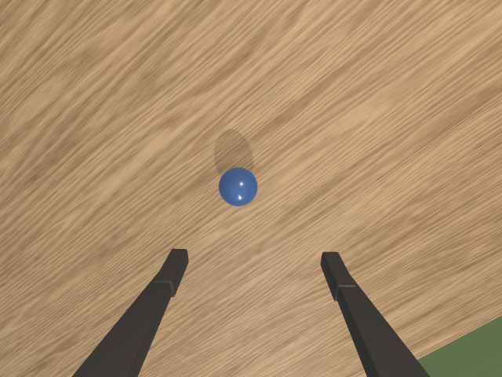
Along the gripper frame's vertical axis, how far is pixel (10, 56) from where the gripper points, in cm? Digits only. Count up as positive.
10.9

Along the hand's own axes, what displacement gets it to pixel (311, 92), in cm? Digits only. Use signs: + is right and up and forward.
5.5, 8.1, 14.9

From the wrist camera view, is pixel (10, 56) on the gripper's left side?
Yes

Which is closer to the gripper's jaws: the ball at (238, 186), or pixel (19, 180)?
ball at (238, 186)

